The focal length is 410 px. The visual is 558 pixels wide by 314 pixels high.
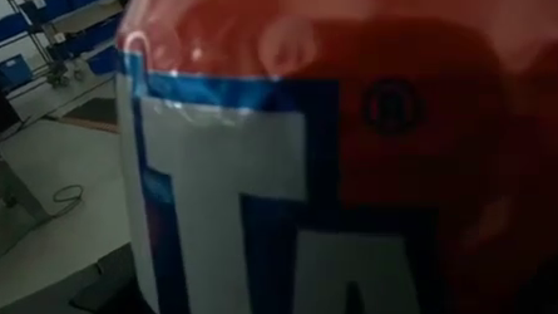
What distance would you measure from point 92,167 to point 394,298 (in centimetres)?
317.4

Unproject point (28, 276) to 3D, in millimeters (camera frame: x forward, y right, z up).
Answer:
(2047, -1276, -609)

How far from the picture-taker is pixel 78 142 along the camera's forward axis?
134.69 inches

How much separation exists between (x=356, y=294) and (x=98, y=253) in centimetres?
223.3

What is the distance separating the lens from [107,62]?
15.889 feet

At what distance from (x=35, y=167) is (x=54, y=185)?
0.559 metres

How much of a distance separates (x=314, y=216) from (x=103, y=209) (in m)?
2.563

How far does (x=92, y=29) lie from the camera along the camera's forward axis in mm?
4886

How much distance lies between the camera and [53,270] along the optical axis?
203.5 centimetres

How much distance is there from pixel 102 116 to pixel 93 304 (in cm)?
403.2

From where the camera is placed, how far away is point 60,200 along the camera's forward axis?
2.639 m

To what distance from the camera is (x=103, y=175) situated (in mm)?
2751

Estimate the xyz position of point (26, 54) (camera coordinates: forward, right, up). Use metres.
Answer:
(4.382, -2.721, 1.103)

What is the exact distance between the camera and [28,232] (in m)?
2.415

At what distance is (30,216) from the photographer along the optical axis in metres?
2.538

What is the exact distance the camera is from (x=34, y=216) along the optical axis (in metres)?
2.472

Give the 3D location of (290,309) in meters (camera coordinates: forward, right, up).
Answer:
(0.060, 0.002, -0.023)

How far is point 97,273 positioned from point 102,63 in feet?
17.466
